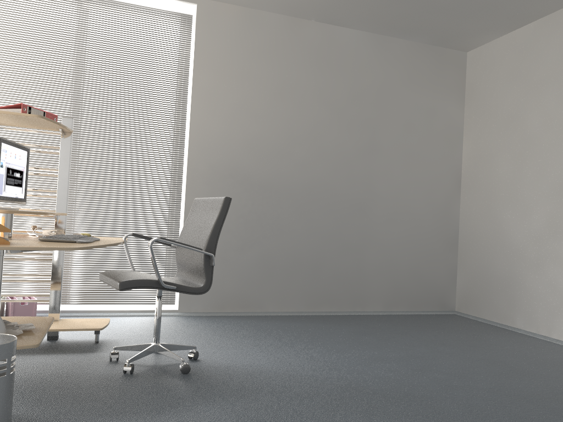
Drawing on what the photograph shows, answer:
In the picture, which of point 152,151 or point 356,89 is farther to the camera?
point 356,89

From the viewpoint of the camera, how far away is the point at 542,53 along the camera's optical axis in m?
4.59

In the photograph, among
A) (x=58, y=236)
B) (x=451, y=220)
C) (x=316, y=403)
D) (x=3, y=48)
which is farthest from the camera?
(x=451, y=220)

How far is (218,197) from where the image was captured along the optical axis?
120 inches

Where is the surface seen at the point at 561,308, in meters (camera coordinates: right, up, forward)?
(2.43, -0.85, 4.23)

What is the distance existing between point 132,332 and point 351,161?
2725 millimetres

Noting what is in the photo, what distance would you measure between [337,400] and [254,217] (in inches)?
97.6

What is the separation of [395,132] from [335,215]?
1145 millimetres

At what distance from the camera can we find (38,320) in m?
2.75

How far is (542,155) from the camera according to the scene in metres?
4.52

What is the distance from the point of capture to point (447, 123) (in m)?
5.51

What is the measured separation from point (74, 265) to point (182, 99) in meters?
1.80

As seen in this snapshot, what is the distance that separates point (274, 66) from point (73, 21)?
187 centimetres

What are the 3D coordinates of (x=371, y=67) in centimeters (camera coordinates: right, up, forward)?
(96, 153, 520)

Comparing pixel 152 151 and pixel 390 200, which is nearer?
pixel 152 151

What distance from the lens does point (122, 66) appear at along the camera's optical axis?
444 cm

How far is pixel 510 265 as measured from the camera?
4.80m

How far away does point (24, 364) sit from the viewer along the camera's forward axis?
9.28ft

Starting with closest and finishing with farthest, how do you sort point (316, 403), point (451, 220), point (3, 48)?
point (316, 403) → point (3, 48) → point (451, 220)

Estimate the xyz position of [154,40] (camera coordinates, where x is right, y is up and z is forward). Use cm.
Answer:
(-118, 158, 453)

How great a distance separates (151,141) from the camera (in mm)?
4517

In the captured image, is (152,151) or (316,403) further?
(152,151)

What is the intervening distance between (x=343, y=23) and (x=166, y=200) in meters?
2.53
